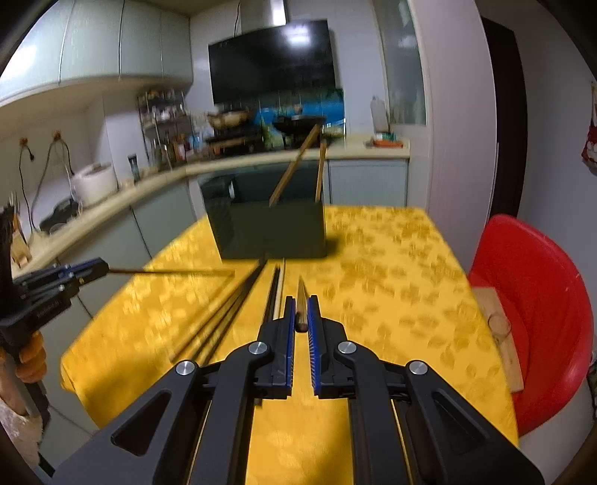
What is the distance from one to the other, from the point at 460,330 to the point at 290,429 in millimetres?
238

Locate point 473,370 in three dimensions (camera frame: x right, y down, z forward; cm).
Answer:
(20.2, 14.1, 17.6)

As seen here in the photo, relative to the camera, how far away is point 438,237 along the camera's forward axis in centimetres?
42.9

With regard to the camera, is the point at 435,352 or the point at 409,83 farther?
the point at 409,83

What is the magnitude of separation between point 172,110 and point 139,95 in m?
0.294

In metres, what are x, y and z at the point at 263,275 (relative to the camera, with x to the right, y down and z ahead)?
(-0.059, 0.049, 0.390)

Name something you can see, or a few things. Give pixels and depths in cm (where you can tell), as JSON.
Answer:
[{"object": "dark green utensil holder", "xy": [267, 231], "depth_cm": 39.4}, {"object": "wooden board", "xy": [500, 328]}, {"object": "red plastic chair", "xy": [541, 298]}, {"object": "wooden chopstick", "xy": [301, 321]}]

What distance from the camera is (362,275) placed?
0.359 m

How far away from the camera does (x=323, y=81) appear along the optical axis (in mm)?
1138

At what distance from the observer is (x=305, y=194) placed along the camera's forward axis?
0.393 meters

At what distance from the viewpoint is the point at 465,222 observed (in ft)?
2.458

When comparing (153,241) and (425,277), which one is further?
(153,241)

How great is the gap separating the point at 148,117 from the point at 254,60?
0.785 meters

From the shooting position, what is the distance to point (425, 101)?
0.593m

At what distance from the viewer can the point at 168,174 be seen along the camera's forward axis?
1065 millimetres

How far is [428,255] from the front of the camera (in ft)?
1.248

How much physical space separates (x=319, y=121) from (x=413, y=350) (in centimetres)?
120.4

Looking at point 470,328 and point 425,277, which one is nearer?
point 470,328
